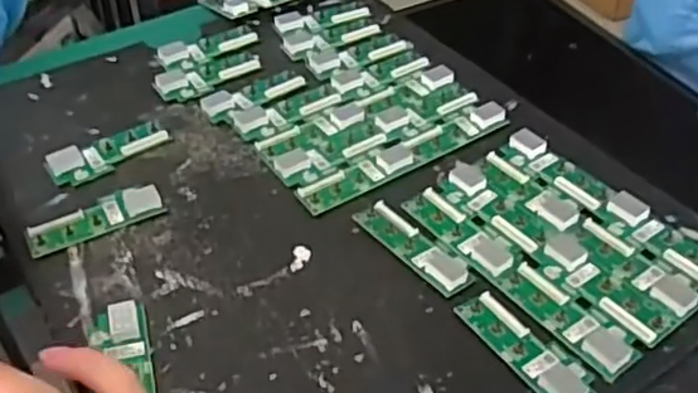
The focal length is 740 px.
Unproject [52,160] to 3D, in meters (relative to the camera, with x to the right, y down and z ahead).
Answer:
(-0.240, -0.029, 0.600)

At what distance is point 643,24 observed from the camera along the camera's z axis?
1.01 m

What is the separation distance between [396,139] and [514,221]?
0.423 ft

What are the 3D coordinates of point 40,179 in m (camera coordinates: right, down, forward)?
(-0.245, -0.014, 0.592)

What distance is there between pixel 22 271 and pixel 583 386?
0.39 meters

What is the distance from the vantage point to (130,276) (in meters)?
0.53

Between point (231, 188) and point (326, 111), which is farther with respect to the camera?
point (326, 111)

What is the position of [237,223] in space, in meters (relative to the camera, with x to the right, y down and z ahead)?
(-0.085, 0.021, 0.567)

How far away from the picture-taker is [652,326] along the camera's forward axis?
1.586 feet

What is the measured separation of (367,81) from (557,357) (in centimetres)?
32.1

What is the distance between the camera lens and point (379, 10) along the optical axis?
2.582 ft

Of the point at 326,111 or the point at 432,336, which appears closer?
the point at 432,336

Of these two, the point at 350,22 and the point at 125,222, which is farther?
the point at 350,22

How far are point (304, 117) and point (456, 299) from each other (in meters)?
0.23

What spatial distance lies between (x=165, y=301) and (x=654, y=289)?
1.088 ft

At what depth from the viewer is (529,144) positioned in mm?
617

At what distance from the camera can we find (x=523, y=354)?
0.47 m

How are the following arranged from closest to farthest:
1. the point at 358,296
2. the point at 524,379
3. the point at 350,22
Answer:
the point at 524,379
the point at 358,296
the point at 350,22

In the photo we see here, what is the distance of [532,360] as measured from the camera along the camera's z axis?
47.0 centimetres

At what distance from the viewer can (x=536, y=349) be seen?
1.563 feet

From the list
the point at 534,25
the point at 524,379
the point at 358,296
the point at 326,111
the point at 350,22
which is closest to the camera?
the point at 524,379

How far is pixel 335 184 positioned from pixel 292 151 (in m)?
0.05

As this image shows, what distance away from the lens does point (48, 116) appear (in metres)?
0.65
